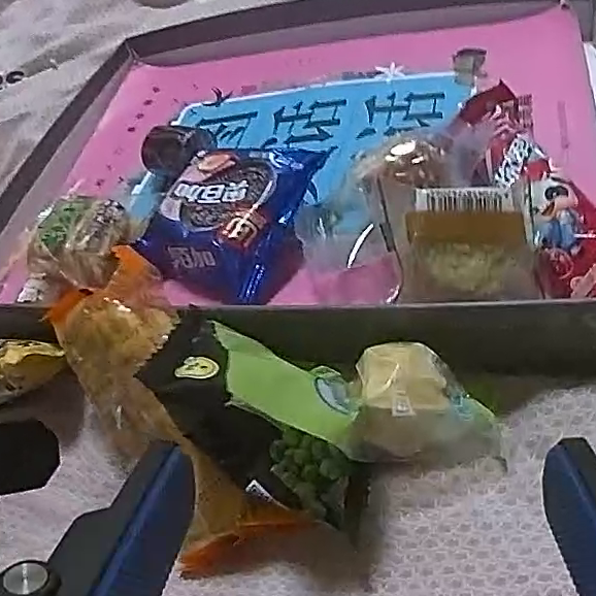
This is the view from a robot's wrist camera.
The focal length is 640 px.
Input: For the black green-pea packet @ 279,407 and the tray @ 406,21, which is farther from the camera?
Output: tray
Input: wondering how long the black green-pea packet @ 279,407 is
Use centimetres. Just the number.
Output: 6.0
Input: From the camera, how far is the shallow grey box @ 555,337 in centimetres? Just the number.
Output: 18.1
